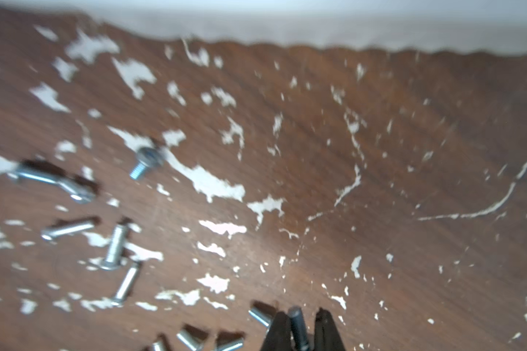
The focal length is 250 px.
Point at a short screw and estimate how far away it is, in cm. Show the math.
Location: (52, 232)
Edges: (42, 236), (95, 219)
Size in the image = √((95 − 42)² + (236 − 219)²) = 56 px
Physical size ≈ 2.7 cm
Depth = focal length × physical size / size in the image = 250 × 2.7 / 56 = 12.1 cm
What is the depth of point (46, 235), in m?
0.124
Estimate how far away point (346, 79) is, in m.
0.115
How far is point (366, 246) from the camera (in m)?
0.135
